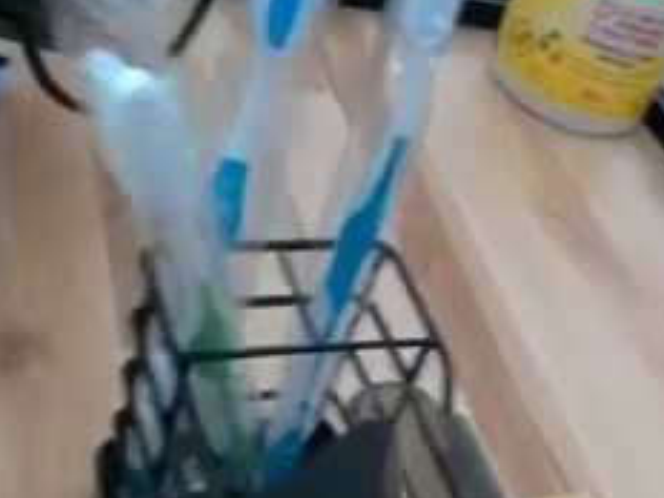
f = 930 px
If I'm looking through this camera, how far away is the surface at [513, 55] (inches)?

22.9 inches.

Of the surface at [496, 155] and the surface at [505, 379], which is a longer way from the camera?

The surface at [496, 155].

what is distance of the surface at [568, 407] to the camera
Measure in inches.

15.5 inches.

